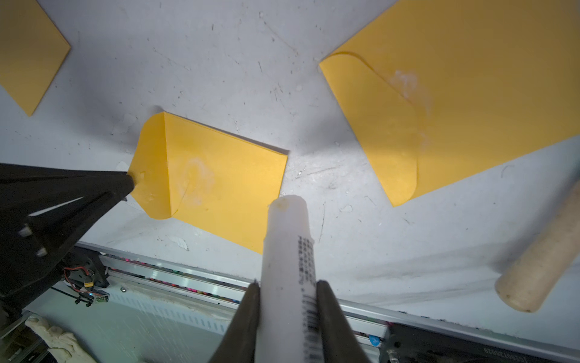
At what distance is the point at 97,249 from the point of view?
0.298 m

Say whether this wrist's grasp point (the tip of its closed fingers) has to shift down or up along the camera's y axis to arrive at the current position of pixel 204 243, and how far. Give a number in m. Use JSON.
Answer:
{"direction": "down", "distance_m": 0.020}

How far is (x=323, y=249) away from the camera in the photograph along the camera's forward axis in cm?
19.4

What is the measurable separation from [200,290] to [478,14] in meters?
0.359

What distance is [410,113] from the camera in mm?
127

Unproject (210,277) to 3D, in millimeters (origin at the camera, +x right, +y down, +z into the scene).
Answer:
(-97, 119, 260)

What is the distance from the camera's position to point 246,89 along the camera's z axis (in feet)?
0.479

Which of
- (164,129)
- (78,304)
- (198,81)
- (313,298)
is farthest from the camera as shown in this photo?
(78,304)

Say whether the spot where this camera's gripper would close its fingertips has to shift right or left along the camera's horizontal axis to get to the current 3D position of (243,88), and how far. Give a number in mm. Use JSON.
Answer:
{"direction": "left", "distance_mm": 31}

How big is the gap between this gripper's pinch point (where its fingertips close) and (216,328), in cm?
29.3

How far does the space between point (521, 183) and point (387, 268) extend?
11.0 cm

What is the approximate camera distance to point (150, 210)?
198mm

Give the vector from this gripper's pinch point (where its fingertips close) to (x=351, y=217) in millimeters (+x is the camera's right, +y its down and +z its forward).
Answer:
(54, -20, 76)

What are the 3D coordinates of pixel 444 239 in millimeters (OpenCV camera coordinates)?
(125, 46, 160)

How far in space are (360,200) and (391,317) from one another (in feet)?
0.473

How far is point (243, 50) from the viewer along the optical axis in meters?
0.136

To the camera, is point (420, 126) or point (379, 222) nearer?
point (420, 126)

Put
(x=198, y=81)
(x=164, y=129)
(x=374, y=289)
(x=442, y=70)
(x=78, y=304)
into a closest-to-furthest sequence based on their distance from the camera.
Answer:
(x=442, y=70), (x=198, y=81), (x=164, y=129), (x=374, y=289), (x=78, y=304)

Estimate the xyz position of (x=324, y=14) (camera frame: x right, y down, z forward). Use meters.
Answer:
(0.022, -0.088, 0.117)

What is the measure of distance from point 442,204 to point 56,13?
0.321 metres

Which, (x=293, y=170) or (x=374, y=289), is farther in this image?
(x=374, y=289)

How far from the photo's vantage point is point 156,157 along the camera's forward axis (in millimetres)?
181

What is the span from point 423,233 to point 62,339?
81.7 cm

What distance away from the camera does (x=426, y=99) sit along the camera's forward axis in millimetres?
122

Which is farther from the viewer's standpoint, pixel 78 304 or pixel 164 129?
pixel 78 304

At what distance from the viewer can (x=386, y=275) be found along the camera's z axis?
19.0cm

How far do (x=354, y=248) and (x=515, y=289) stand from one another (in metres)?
0.105
